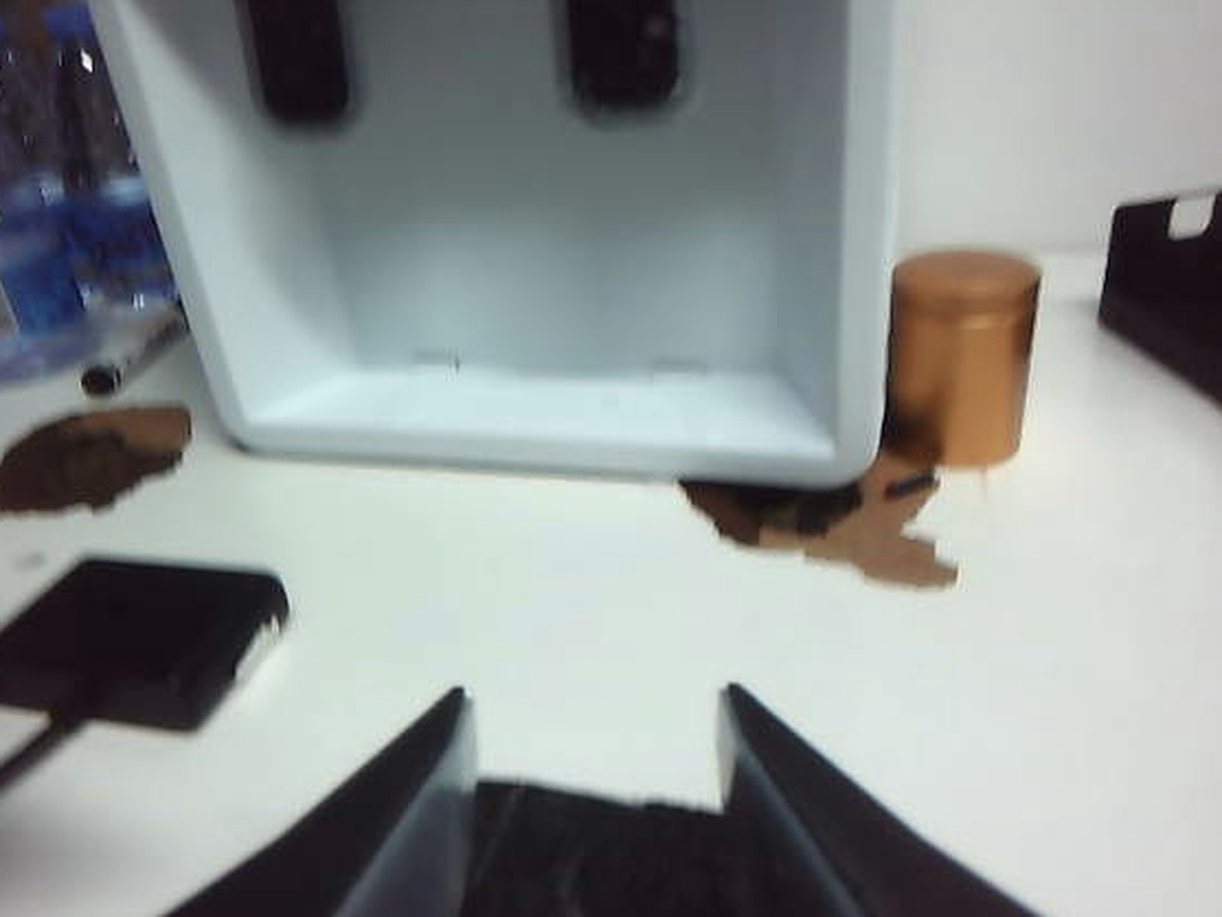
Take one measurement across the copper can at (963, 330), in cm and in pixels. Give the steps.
Physical size: about 7.5 cm
Opposite edges: (955, 468), (968, 251)
Size in the image = sqrt((968 - 955)^2 + (468 - 251)^2) = 217 px
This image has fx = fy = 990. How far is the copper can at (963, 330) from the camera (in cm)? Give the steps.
Depth = focal length * physical size / size in the image = 990 * 7.5 / 217 = 34.2 cm
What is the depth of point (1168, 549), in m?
0.305
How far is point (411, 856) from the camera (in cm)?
8.6
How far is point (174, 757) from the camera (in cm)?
26.2
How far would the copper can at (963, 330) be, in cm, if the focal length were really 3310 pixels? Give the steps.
Depth = focal length * physical size / size in the image = 3310 * 7.5 / 217 = 114.4 cm
